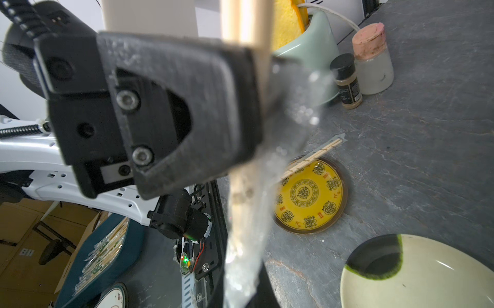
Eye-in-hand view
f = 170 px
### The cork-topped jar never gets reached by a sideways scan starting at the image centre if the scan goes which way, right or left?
left

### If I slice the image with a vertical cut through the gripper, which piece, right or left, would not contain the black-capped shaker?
left

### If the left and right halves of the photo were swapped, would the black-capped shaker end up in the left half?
yes

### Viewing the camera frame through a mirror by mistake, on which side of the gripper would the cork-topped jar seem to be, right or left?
left

